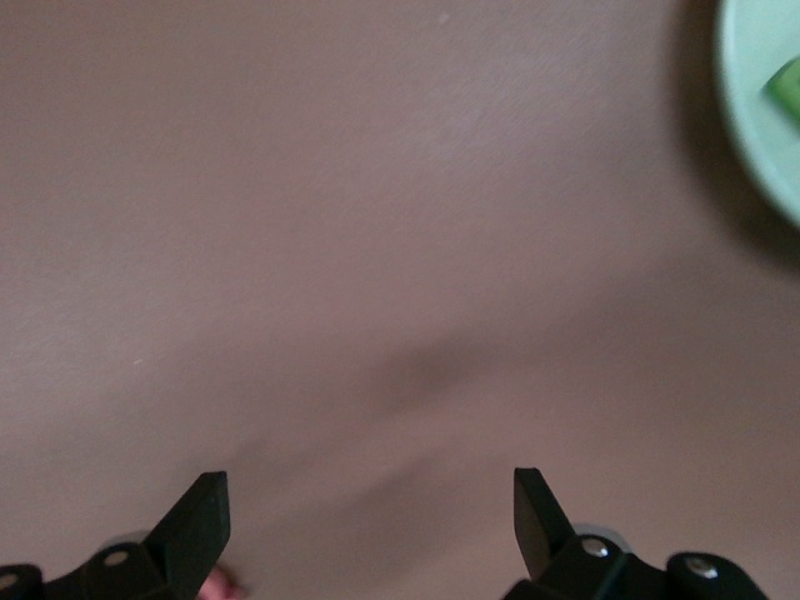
What forward distance along the approach axis separates the fingertips from the pale green round plate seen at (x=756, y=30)?
roughly 6.1 centimetres
Do I correct left or right to get aligned with the pale green round plate?
right
To point directly at the pale green round plate, which way does the arm need to shift in the wrist camera view, upward or downward?
up
